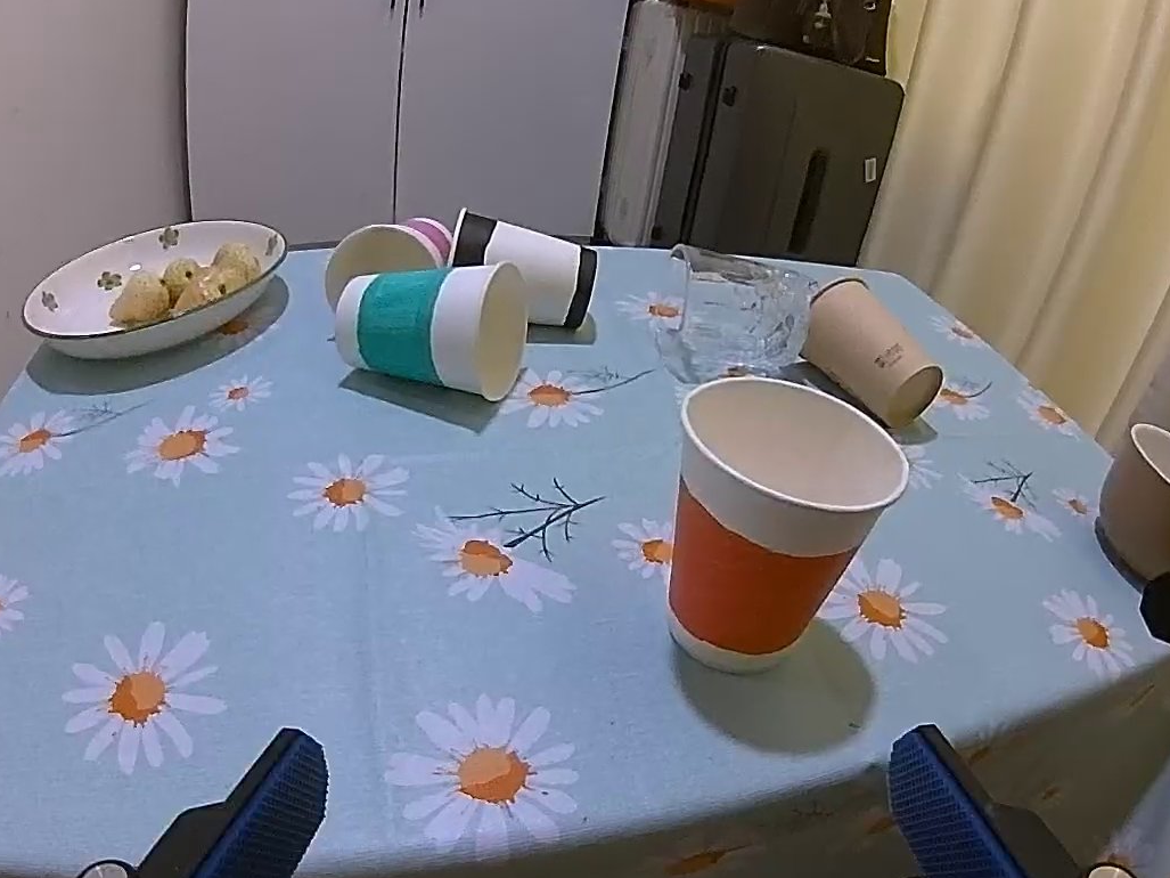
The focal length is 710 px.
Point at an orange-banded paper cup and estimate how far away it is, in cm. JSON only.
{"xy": [744, 587], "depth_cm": 22.8}
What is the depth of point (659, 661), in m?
0.26
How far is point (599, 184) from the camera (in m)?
1.60
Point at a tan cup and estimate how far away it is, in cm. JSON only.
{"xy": [858, 341], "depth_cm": 40.9}
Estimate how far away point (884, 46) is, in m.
1.05
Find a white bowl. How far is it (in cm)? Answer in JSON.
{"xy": [67, 310], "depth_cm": 38.2}
